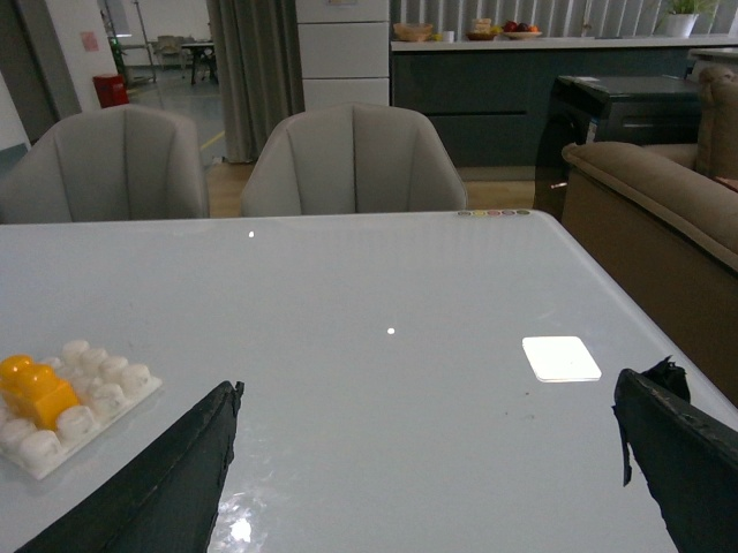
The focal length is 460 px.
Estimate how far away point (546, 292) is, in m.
0.639
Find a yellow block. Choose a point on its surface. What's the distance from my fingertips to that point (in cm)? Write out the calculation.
Where the fingertips would meet: at (405, 385), depth ≈ 10.0 cm
Yellow block: at (36, 392), depth ≈ 40.0 cm
Ahead = object depth - fingertip depth = 40.0 - 10.0 = 30.0 cm
Right of the fingertips ≈ -30.1 cm
Down from the fingertips ≈ 7.5 cm
Straight-line distance = √(ahead² + right² + down²) = √(30.0² + (-30.1)² + 7.5²) = 43.2 cm
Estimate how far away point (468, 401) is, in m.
0.460
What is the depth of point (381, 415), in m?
0.446
